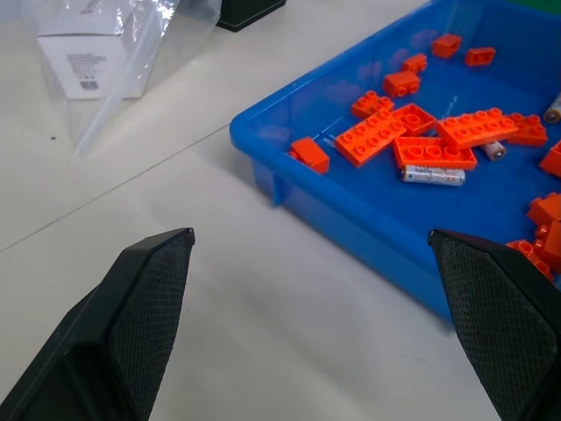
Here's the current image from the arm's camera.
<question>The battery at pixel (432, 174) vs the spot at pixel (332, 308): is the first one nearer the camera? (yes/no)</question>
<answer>No.</answer>
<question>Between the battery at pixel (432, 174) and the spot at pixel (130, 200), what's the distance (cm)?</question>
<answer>I'd say 22.9 centimetres.</answer>
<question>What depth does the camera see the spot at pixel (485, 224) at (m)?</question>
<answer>Its depth is about 0.242 metres.</answer>
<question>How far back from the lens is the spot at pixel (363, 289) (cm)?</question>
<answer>Close to 21.3 centimetres.</answer>
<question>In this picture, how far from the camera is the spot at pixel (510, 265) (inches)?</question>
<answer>Close to 2.7 inches.</answer>
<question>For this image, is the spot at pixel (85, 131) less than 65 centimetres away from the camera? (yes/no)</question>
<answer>Yes.</answer>
